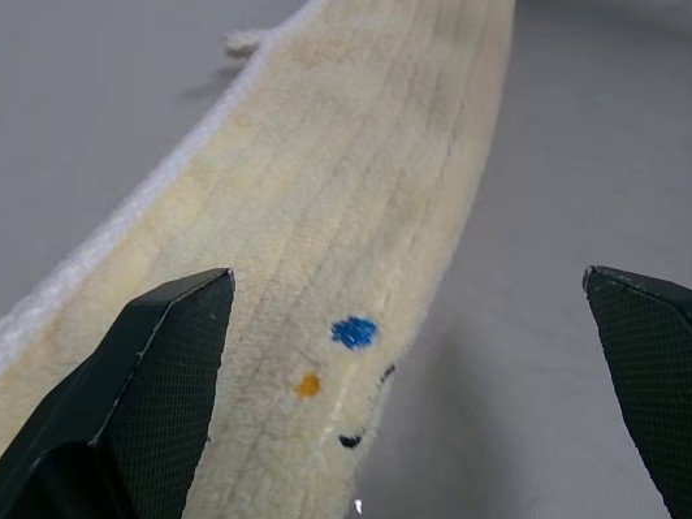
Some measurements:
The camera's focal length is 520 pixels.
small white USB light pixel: no small white USB light visible
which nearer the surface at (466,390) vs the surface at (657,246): the surface at (466,390)
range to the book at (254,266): book not found
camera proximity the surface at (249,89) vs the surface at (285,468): the surface at (285,468)
